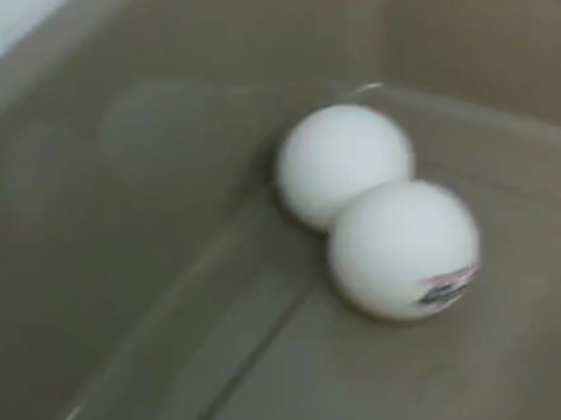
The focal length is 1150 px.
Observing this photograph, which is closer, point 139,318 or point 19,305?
point 19,305

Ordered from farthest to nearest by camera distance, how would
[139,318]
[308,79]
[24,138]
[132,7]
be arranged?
1. [308,79]
2. [139,318]
3. [132,7]
4. [24,138]

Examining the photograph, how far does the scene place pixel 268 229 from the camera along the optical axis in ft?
1.214

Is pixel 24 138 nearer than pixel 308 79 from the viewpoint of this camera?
Yes

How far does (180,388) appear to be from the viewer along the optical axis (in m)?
0.318

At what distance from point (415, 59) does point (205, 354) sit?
13.9 centimetres

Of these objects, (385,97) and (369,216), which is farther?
(385,97)

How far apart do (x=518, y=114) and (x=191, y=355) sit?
0.145 meters

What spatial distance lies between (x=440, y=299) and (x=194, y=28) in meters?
0.101

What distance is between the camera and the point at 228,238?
365 mm

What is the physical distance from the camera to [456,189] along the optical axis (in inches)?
15.21

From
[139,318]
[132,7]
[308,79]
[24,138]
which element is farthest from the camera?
[308,79]

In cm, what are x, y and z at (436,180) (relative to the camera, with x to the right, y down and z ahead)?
(5.0, -0.9, 39.0)

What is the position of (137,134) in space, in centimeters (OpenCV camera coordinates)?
(-3.8, -2.1, 31.2)

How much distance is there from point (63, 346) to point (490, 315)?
125 mm

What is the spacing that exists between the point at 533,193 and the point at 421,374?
0.284 feet

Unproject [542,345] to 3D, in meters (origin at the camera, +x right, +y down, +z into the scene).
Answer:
(0.072, 0.038, 0.336)

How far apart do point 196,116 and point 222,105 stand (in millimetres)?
16

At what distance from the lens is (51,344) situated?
0.292 m

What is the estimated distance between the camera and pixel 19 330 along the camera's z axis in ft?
0.911

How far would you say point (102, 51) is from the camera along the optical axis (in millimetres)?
289

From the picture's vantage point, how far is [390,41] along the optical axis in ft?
1.342

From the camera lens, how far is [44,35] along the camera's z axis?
0.930 ft
